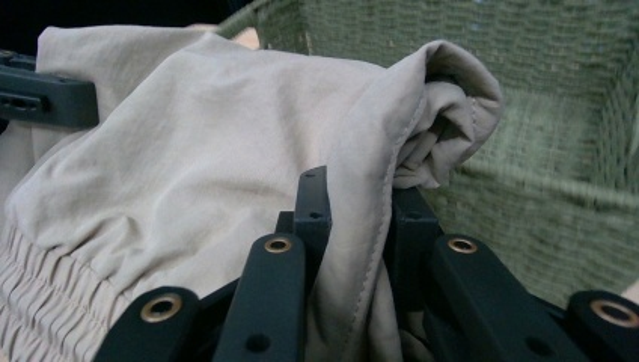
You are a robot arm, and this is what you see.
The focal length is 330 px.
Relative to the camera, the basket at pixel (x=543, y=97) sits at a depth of 356 mm.
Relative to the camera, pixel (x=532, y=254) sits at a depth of 183 mm.
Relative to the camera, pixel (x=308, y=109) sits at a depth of 138 mm.
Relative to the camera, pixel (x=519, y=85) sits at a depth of 367 mm.
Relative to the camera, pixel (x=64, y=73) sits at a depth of 159 mm.
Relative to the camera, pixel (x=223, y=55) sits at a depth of 167 mm.
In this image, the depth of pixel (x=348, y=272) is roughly 72 mm.
